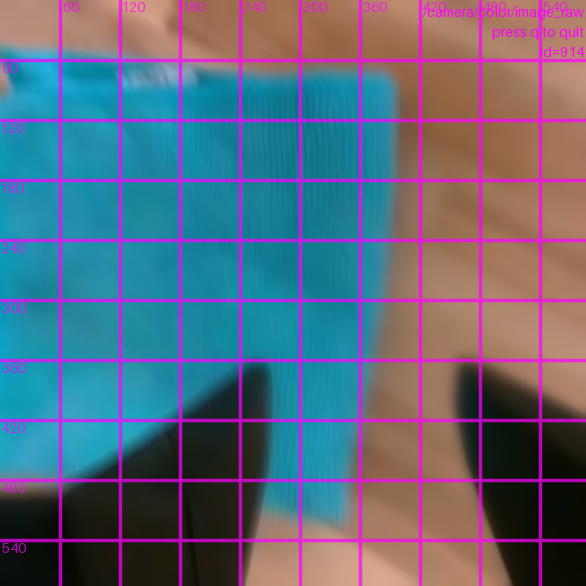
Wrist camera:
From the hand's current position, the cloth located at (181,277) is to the left.
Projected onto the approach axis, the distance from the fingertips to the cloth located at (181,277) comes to 0.08 meters.
